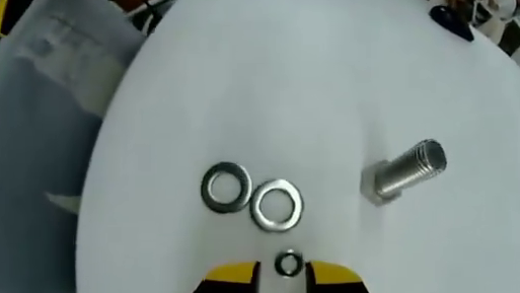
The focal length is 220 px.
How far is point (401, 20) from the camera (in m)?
0.211
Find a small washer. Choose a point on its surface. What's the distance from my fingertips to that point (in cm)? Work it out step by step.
Where the fingertips would meet: pixel (283, 265), depth ≈ 12.5 cm
Small washer: pixel (222, 208), depth ≈ 13.6 cm
Forward = object depth - fingertip depth = 13.6 - 12.5 = 1.1 cm
Right of the fingertips ≈ -4.0 cm
Down from the fingertips ≈ -3.5 cm
Distance = √(forward² + right² + down²) = √(1.1² + (-4.0)² + (-3.5)²) = 5.4 cm
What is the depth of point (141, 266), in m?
0.123
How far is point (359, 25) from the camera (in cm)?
19.8
